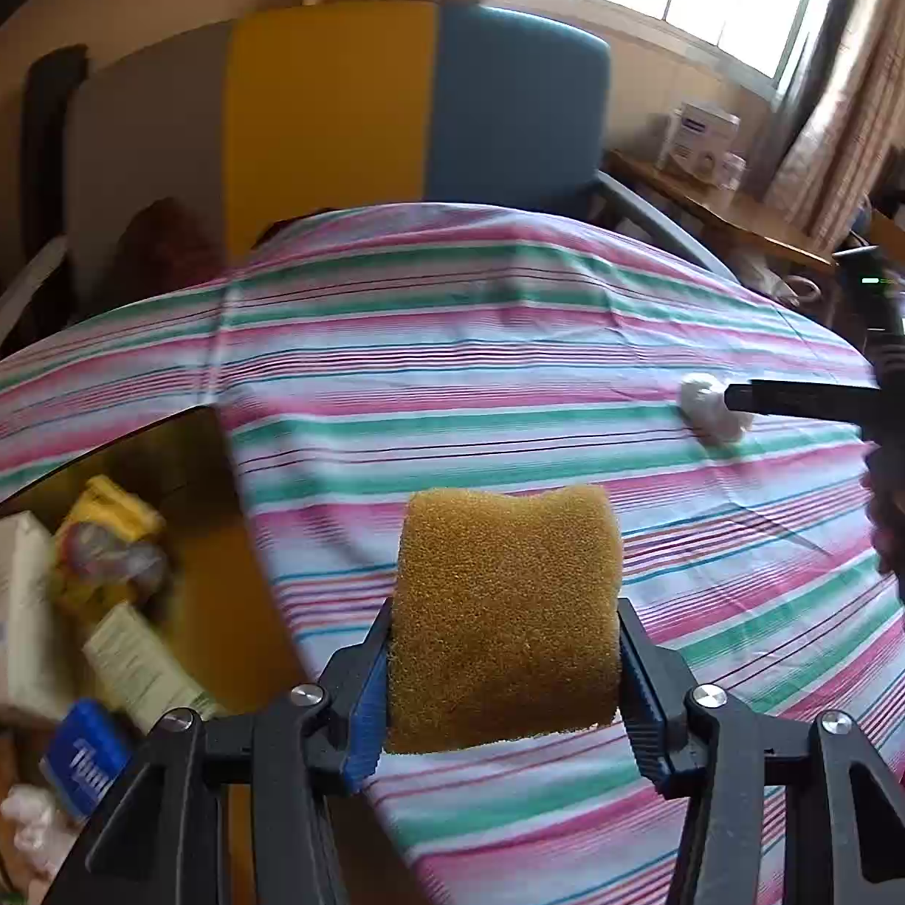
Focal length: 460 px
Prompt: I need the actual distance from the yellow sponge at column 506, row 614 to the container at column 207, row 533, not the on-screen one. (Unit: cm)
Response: 19.9

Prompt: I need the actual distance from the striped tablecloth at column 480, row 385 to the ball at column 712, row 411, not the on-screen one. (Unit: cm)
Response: 18.3

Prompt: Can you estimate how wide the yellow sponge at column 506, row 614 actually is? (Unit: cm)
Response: 4.9

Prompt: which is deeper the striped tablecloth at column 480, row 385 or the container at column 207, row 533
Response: striped tablecloth

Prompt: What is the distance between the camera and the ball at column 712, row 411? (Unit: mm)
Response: 332

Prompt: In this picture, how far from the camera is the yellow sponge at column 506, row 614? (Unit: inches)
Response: 3.7

